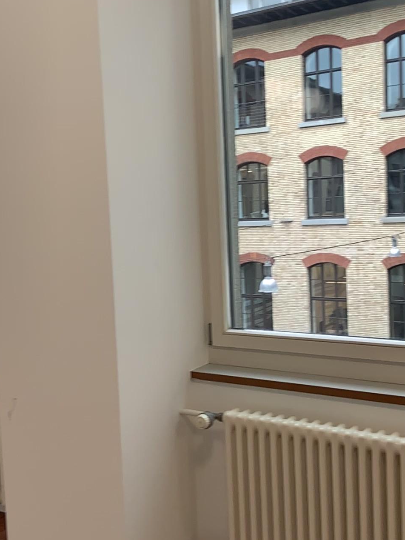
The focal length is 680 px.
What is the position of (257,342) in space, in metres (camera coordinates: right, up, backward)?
(0.22, -0.28, -2.67)

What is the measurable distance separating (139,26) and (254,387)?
138cm

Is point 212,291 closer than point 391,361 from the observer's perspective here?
No

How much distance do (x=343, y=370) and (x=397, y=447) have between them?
1.19 feet

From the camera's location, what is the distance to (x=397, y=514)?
7.19 feet

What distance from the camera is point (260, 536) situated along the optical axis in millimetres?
2502

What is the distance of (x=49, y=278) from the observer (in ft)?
8.08

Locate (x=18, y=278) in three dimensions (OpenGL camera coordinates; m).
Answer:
(-0.69, -0.03, -2.53)

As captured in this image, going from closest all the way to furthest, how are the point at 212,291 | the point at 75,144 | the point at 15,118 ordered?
the point at 75,144
the point at 15,118
the point at 212,291

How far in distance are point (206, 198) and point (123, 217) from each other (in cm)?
44

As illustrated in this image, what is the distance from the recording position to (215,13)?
101 inches

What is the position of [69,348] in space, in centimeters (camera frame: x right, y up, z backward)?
(-48, -28, -244)

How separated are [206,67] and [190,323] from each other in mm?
987

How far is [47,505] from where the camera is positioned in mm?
2601

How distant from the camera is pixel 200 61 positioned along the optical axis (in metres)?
2.56

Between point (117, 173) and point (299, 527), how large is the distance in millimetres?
1380

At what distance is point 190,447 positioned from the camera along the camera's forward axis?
263 centimetres

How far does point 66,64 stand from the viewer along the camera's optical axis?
7.57 ft

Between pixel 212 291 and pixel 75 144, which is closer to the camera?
pixel 75 144

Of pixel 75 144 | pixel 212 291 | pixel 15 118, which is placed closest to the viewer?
pixel 75 144

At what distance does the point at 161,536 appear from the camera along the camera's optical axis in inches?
99.4

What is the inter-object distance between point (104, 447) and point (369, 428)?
35.6 inches
